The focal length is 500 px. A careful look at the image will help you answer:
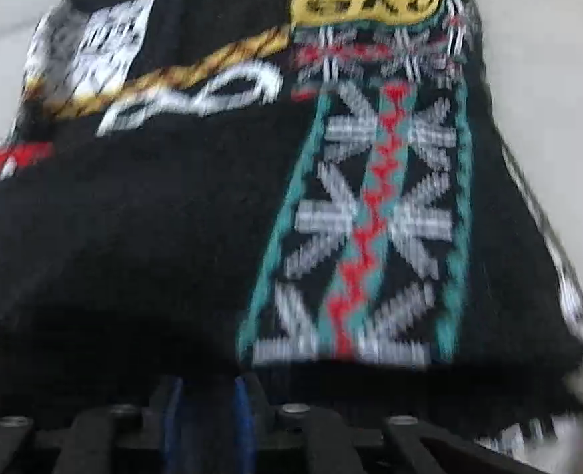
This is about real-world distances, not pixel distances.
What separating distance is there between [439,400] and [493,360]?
0.083 feet

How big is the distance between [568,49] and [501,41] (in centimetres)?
5.0

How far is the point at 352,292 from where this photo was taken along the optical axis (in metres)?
0.199

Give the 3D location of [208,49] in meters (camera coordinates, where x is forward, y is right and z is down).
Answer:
(0.388, -0.064, -0.156)

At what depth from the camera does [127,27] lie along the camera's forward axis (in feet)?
1.501

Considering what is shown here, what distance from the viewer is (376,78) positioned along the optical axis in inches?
12.27

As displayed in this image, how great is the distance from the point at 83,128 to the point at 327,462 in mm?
386

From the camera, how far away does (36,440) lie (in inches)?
2.97

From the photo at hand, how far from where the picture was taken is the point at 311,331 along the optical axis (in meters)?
0.191

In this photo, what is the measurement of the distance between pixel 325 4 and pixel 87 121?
0.223 meters

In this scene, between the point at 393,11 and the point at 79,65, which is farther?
the point at 79,65

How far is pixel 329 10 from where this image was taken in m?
0.372

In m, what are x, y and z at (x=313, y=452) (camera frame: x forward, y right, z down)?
(0.078, 0.005, 0.036)

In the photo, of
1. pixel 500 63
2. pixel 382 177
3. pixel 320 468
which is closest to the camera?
pixel 320 468

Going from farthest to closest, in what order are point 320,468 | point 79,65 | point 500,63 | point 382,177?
point 79,65, point 500,63, point 382,177, point 320,468

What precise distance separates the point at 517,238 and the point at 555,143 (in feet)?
0.278

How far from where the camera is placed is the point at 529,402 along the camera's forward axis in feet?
0.545

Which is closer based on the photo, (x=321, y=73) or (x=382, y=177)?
(x=382, y=177)

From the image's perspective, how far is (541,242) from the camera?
0.201 meters

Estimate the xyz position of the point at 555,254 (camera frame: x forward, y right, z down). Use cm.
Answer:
(19.8, 11.7, 0.6)

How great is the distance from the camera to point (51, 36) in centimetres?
44.7

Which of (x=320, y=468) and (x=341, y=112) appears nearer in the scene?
(x=320, y=468)

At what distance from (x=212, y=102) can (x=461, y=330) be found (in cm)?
24.1
